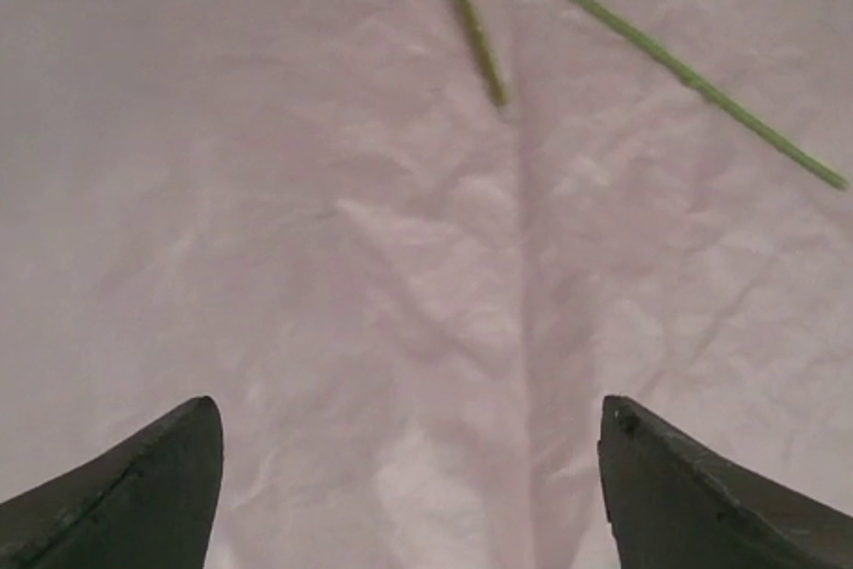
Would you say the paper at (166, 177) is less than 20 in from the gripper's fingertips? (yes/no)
Yes
